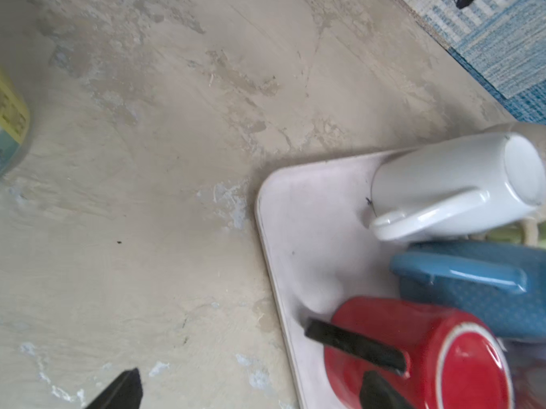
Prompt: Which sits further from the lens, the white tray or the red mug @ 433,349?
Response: The white tray

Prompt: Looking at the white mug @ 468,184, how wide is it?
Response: 7.2 cm

